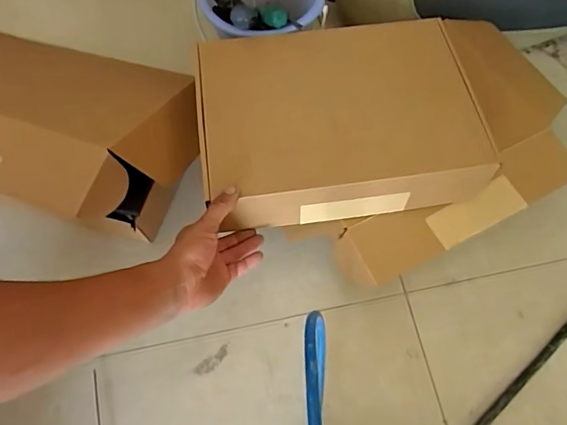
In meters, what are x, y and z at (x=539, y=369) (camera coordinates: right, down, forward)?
(0.350, 0.214, 0.610)

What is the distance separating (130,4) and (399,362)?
2.820 ft

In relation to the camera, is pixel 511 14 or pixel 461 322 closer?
pixel 461 322

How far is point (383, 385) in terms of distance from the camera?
2.000ft

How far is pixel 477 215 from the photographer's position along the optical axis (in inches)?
23.74

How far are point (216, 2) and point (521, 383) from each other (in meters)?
0.706

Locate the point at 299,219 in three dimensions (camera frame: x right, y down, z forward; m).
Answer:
(0.022, 0.009, 0.586)

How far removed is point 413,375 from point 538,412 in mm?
168

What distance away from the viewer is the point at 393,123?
590 mm

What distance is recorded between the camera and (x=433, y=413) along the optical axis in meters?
0.593

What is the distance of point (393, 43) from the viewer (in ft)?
1.958

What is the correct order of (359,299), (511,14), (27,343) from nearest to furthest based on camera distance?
(27,343), (359,299), (511,14)

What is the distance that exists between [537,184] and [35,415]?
0.736 metres

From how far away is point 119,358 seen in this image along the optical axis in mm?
623

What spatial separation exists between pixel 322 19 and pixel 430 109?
236 millimetres

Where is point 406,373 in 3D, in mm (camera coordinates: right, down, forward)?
(168, 220, 616)

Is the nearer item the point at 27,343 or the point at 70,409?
the point at 27,343

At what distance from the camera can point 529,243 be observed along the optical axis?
68.2 centimetres

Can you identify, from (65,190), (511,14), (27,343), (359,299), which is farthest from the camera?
(511,14)

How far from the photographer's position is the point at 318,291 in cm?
64.9

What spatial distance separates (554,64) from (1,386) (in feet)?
3.145

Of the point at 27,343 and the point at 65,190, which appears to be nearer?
the point at 27,343

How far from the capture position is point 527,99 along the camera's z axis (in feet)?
2.376
